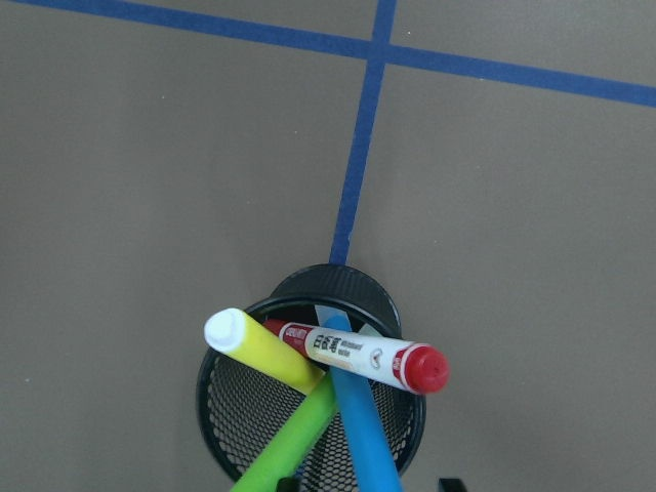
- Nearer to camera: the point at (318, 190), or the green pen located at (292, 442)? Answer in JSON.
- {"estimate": "green pen located at (292, 442)"}
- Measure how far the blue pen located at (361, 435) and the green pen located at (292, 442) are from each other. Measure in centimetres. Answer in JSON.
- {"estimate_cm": 3.0}
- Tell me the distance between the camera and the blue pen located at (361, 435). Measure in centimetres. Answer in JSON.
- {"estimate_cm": 16.4}
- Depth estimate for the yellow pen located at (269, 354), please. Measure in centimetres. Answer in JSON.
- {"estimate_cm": 17.5}
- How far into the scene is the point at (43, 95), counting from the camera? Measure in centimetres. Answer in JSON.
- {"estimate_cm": 28.1}
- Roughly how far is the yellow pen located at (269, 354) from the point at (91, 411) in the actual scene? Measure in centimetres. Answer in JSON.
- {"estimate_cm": 19.1}
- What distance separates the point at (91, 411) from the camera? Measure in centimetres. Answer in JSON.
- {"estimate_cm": 29.9}
